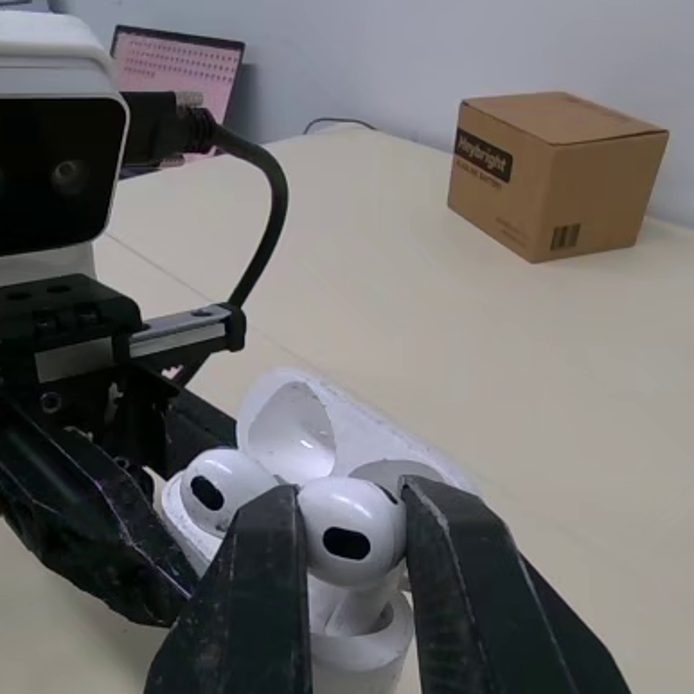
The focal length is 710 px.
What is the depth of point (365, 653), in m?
0.104
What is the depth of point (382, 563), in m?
0.094
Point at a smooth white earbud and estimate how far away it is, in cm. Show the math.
Position in the image: (225, 477)
Opposite edges: (189, 515), (250, 457)
Size in the image = √((250 − 189)² + (515 − 457)²) = 84 px
Physical size ≈ 1.5 cm
Depth = focal length × physical size ÷ size in the image = 710 × 1.5 ÷ 84 = 12.7 cm
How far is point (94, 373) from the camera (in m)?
0.175
